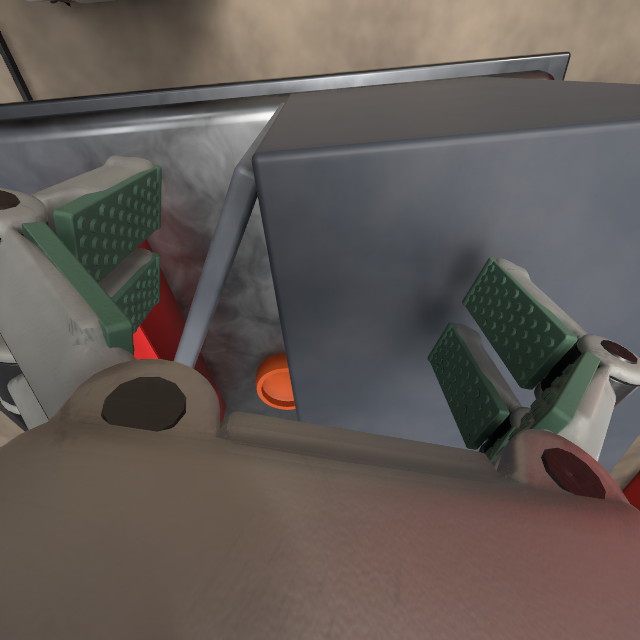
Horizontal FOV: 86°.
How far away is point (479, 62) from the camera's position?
407 millimetres

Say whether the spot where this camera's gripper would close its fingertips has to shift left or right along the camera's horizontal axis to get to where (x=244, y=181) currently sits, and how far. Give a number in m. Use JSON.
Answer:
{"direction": "left", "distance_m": 0.030}

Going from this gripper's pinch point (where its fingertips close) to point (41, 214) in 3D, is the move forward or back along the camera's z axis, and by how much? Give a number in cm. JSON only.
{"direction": "back", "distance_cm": 6.4}

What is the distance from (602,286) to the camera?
0.155 metres

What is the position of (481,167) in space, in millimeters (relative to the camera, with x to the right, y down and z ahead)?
(58, -54, 123)

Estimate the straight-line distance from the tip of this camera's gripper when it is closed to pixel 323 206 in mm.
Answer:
27

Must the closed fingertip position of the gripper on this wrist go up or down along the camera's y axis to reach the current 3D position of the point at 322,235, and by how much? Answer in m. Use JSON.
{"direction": "up", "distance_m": 0.018}

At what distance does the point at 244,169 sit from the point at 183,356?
0.107 m

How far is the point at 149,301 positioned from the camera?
12.1 centimetres

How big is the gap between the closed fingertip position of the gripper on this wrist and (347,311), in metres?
0.035

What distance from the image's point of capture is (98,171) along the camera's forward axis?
8.8 cm

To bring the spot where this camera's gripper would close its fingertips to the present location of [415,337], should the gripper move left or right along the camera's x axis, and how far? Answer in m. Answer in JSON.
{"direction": "right", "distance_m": 0.047}

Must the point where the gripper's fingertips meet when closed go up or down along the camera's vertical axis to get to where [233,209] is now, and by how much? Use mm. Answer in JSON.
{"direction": "up", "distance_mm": 31}

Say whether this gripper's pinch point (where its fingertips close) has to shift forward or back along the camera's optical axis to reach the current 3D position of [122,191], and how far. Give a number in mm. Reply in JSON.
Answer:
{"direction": "back", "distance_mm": 43}

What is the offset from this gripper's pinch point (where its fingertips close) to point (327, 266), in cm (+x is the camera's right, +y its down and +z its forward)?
(0.4, -0.7, 1.6)

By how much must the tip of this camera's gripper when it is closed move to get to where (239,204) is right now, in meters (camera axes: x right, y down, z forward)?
(-0.033, -0.033, 0.015)

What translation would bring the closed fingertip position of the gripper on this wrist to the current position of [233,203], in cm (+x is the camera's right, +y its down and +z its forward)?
(-3.5, -3.3, 1.4)

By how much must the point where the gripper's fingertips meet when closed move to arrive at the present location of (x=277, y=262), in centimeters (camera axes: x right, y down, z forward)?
(-1.7, -0.8, 1.4)
